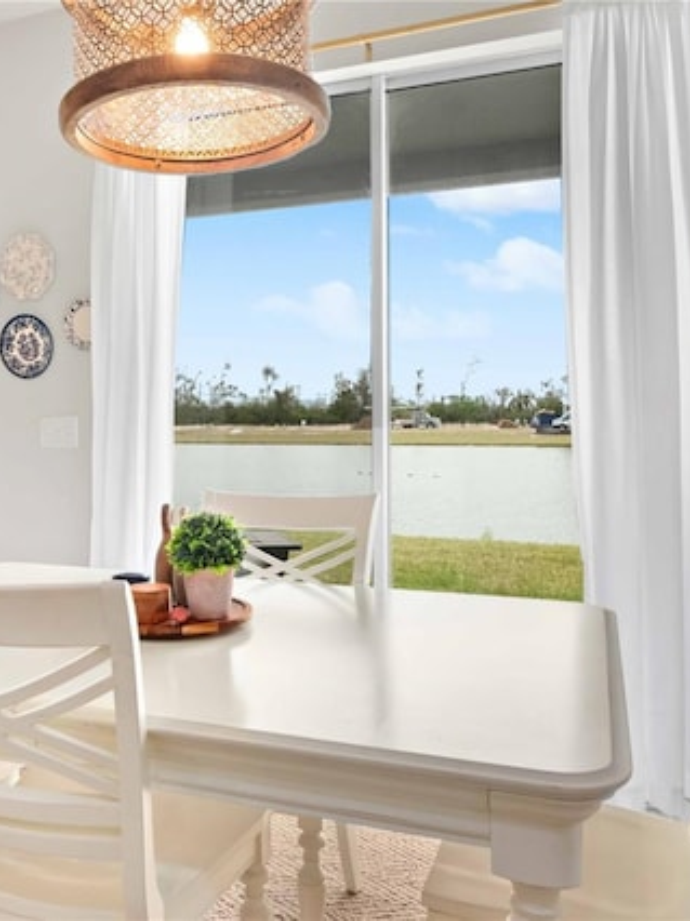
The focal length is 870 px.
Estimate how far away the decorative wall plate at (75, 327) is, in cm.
331.1
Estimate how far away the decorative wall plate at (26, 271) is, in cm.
339.6
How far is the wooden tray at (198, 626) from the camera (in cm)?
153.7
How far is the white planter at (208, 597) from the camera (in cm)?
157.9
